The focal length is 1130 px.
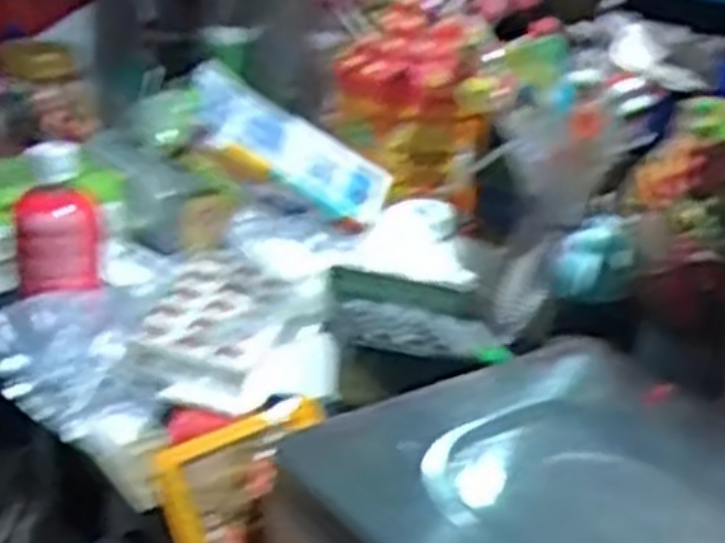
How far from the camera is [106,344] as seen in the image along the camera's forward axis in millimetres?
795

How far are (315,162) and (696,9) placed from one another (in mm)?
346

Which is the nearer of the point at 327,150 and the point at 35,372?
the point at 35,372

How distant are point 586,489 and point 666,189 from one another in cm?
25.7

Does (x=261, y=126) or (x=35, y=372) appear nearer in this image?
(x=35, y=372)

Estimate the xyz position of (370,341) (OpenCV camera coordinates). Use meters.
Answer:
(0.005, 0.044, 0.717)

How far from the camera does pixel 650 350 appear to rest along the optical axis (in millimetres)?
799

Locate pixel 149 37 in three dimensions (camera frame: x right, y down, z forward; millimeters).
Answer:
(-241, -265, 1284)

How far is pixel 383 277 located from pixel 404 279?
0.063 ft

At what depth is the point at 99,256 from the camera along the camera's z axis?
0.83 m

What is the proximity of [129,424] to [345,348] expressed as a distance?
0.16 m

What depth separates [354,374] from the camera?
2.455 ft

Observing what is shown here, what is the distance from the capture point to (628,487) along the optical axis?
0.59 meters

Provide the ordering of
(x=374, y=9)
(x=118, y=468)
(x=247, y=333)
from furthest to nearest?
(x=374, y=9) → (x=247, y=333) → (x=118, y=468)

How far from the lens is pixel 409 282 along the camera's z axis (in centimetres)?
86.6

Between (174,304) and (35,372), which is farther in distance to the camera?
(174,304)

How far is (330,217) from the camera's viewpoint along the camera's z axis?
0.90 meters

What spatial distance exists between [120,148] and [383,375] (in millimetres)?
340

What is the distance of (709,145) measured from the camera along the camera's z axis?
75.6 cm

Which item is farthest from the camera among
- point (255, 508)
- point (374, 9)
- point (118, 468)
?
point (374, 9)

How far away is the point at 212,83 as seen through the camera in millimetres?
862

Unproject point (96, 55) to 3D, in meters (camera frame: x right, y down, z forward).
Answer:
(-0.281, -0.228, 1.200)

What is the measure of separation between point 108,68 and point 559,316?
58.8 centimetres
